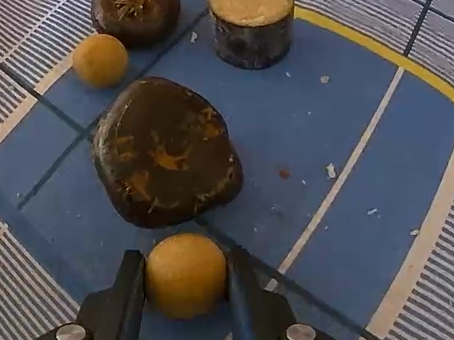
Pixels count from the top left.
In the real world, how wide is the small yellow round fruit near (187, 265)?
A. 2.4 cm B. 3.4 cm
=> A.
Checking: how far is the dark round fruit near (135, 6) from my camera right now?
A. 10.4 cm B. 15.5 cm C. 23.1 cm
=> B.
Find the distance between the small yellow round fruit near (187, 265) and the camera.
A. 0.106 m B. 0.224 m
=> A.
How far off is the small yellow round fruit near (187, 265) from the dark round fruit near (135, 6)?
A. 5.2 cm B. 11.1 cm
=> B.
